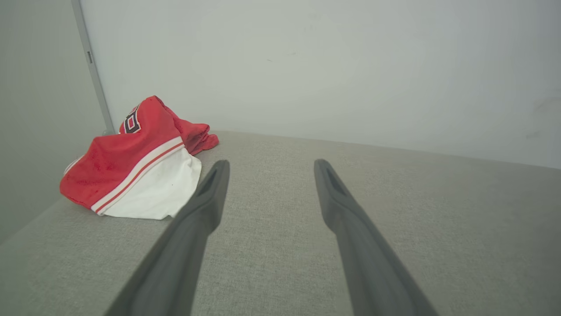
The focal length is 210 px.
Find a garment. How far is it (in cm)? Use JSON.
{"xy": [133, 178], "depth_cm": 30.6}
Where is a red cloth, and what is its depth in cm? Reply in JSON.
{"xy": [123, 154], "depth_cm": 29.9}
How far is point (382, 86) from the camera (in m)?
0.638
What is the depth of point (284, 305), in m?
0.195
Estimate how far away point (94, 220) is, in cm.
27.0
